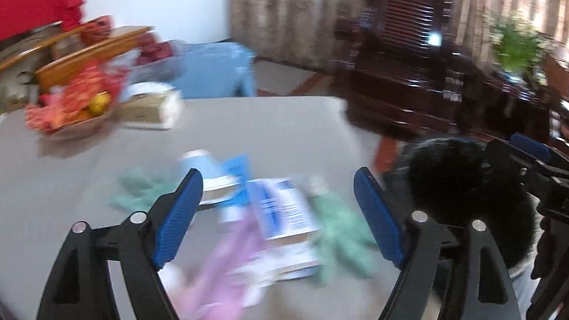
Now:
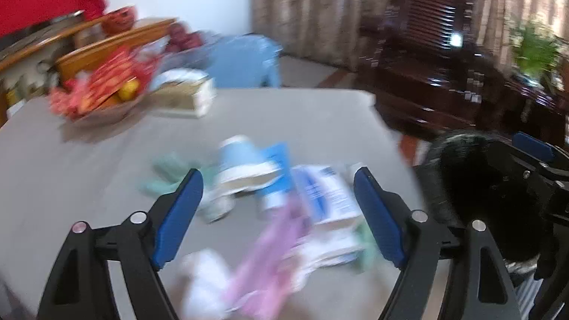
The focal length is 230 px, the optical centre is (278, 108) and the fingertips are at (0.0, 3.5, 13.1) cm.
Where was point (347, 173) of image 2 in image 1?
[306, 186]
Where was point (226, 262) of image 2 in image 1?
[184, 275]
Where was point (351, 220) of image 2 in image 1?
[306, 235]
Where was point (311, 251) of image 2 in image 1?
[267, 265]
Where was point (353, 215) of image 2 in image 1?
[308, 230]
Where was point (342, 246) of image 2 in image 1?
[299, 261]
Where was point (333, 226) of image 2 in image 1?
[287, 241]
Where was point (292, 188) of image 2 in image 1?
[249, 202]
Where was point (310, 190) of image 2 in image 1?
[265, 204]
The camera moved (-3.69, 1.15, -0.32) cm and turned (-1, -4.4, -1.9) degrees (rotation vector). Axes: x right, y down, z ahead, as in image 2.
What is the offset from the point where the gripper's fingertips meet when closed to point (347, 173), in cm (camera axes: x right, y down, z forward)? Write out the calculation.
Same point in image 1: (306, 186)
Lens distortion: too large to triangulate
Estimated depth ≈ 30.4 cm
Right of the camera ≈ 9.6 cm
Down from the camera ≈ 9.1 cm
From the fingertips = (right, down, depth) - fingertips = (9.6, 9.1, 30.4) - (0.0, 3.5, 13.1) = (9.6, 5.6, 17.3) cm
If I closed now, would that point be between the fingertips? no
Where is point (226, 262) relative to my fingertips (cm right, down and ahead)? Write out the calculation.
Same point in image 1: (184, 275)
Lens distortion: too large to triangulate
Estimated depth ≈ 20.8 cm
Right of the camera ≈ -5.8 cm
Down from the camera ≈ 17.2 cm
From the fingertips = (right, down, depth) - fingertips = (-5.8, 17.2, 20.8) - (0.0, 3.5, 13.1) = (-5.8, 13.7, 7.7) cm
If I closed now, would that point be between the fingertips? no
